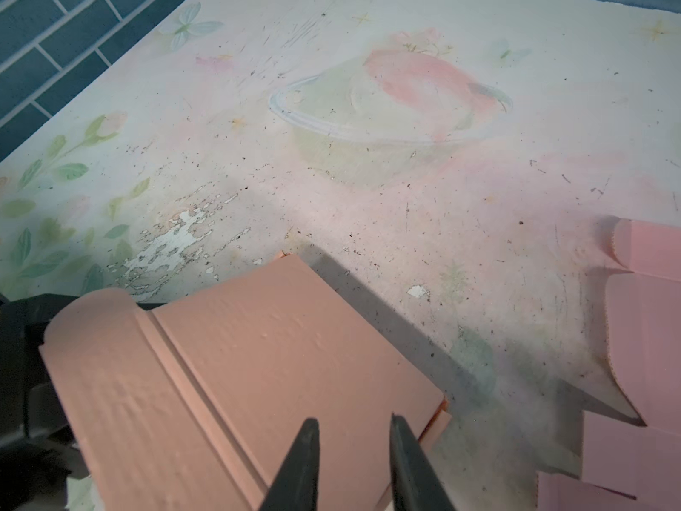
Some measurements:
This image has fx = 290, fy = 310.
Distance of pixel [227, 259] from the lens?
283 mm

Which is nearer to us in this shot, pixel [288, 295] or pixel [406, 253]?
pixel [288, 295]

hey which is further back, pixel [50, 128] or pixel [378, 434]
pixel [50, 128]

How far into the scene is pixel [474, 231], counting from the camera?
248 mm

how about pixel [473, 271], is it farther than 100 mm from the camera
yes

